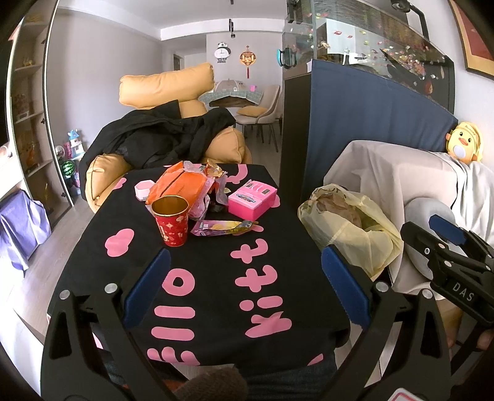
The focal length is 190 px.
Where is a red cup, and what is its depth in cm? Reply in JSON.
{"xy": [175, 215], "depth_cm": 30.6}
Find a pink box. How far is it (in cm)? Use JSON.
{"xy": [253, 198], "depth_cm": 43.1}
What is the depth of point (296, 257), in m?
0.34
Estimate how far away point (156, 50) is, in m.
3.01
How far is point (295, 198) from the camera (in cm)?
84.0
